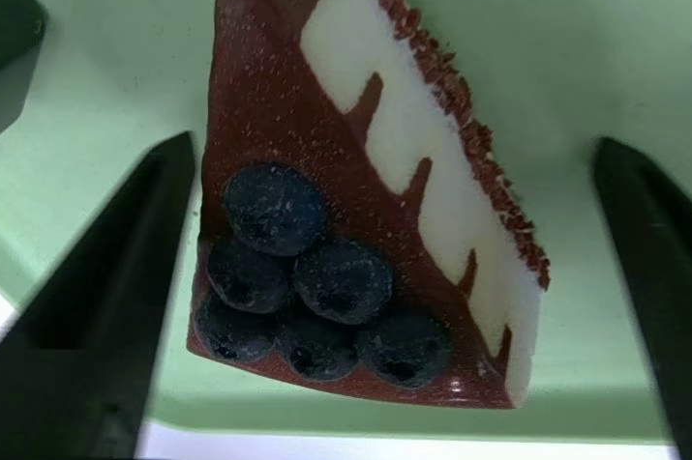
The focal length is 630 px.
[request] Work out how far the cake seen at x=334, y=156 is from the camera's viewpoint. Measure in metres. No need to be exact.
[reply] Maybe 0.09 m.
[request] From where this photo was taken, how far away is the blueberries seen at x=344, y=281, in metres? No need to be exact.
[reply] Around 0.10 m.
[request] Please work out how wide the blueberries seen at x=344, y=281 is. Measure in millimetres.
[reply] I'd estimate 15 mm.
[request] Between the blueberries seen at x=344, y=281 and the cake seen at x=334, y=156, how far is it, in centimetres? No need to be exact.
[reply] They're about 2 cm apart.
